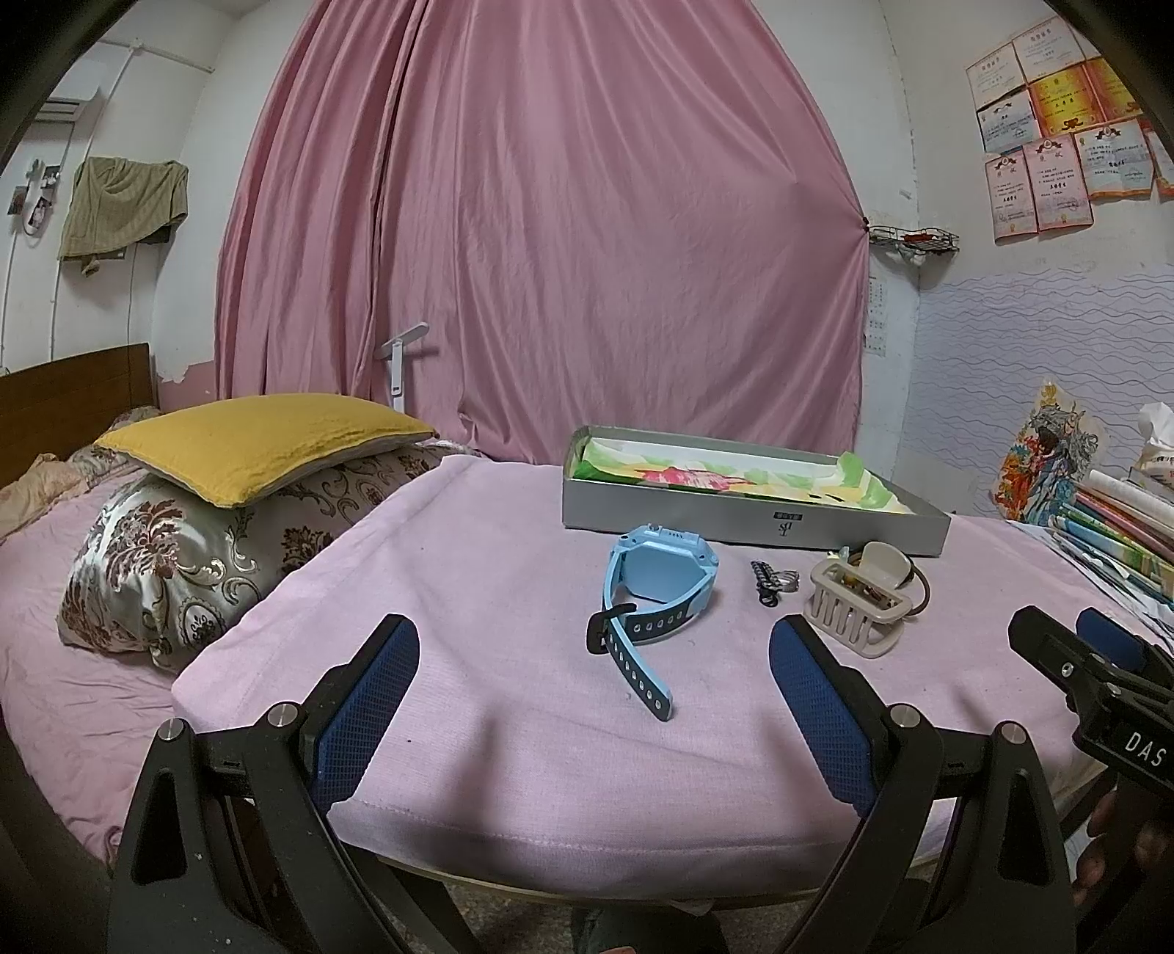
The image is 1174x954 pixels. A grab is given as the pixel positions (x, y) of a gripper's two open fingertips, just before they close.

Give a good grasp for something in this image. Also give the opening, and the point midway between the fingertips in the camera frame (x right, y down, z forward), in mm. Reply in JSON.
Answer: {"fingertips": [[581, 585], [721, 625]], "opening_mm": 75, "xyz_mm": [30, 55, 220]}

